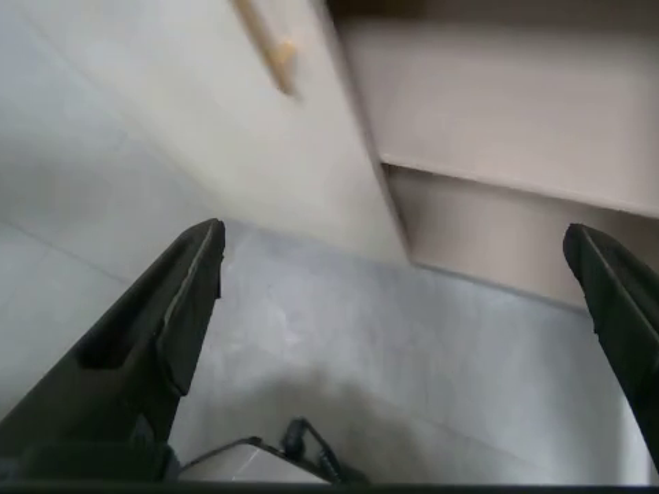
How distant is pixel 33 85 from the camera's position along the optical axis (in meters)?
0.610

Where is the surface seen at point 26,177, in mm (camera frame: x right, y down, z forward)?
(-401, -93, 633)

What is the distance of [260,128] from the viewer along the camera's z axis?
1.769 feet

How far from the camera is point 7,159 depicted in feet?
1.991

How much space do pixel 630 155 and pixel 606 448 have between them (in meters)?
0.506

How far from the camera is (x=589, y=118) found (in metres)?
0.482

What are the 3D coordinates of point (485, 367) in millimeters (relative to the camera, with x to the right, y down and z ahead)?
(283, 218, 800)

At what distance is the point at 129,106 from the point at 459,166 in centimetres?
45.5

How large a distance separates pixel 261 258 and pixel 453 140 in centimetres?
61.4

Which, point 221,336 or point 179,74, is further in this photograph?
point 221,336

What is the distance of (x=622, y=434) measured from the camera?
2.284 feet

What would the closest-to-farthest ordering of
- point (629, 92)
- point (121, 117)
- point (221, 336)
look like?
point (629, 92)
point (121, 117)
point (221, 336)

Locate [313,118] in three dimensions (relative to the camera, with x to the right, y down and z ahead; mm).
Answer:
(-16, -134, 473)

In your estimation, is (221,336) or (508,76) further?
(221,336)

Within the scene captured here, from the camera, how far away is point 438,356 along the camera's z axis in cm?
83.3

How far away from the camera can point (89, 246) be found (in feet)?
2.443

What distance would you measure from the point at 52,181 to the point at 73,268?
141mm

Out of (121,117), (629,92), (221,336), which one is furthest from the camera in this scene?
(221,336)

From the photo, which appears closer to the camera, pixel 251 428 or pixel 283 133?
pixel 283 133

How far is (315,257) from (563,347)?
20.49 inches

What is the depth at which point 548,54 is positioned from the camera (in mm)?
532

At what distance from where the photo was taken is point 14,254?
2.130 ft

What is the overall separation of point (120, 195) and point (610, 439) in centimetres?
89.2
